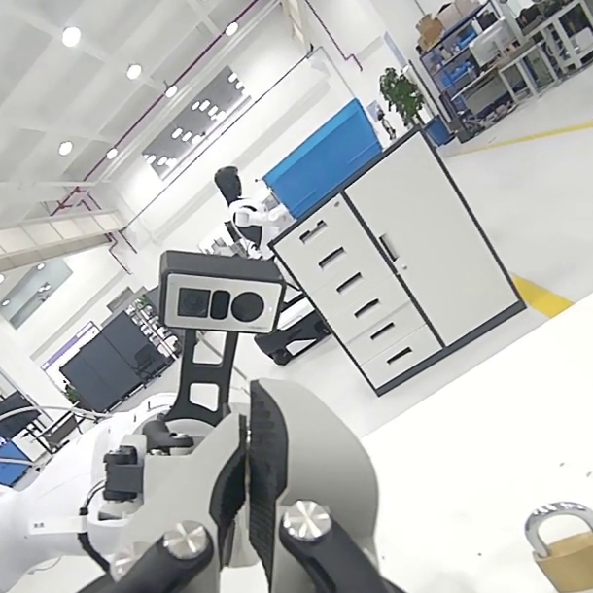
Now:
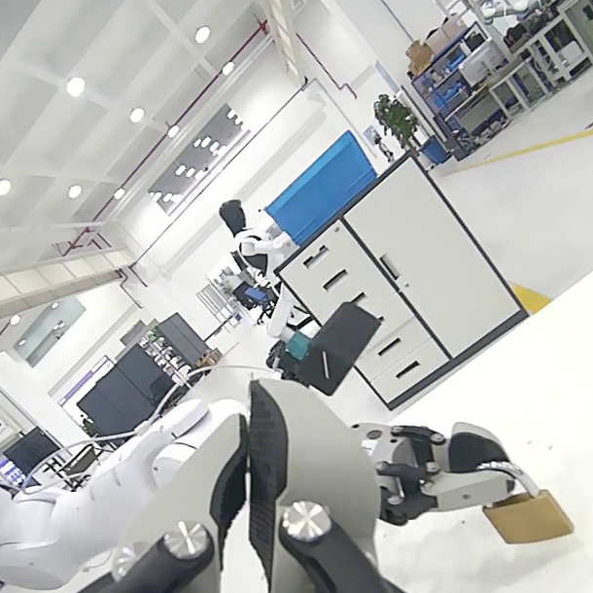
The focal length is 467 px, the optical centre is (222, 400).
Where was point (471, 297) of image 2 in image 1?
[470, 285]
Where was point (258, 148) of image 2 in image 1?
[258, 115]
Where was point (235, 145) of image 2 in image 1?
[235, 111]
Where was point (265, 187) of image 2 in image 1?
[264, 156]
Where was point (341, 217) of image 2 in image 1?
[342, 191]
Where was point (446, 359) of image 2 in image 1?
[439, 347]
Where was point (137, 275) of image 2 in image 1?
[127, 240]
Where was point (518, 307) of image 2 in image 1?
[517, 298]
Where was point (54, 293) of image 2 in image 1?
[41, 253]
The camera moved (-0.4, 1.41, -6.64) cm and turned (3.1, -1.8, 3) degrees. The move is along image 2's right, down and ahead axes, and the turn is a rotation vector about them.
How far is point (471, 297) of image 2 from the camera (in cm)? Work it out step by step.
Match in image 1: (470, 285)
Lens distortion: small
With the camera's turn undone = (470, 285) rotated by (-3.1, 1.8, -3) degrees = (480, 297)
Disparity in x = 480 − 471 = 9 px, too small to triangulate
Estimated depth ≈ 167.6 cm
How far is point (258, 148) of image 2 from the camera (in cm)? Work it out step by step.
Match in image 1: (258, 115)
Lens distortion: small
With the camera's turn undone = (258, 115) rotated by (-3.1, 1.8, -3) degrees = (258, 146)
Disparity in y = 146 − 148 = -2 px, too small to triangulate
Estimated depth ≈ 554.8 cm
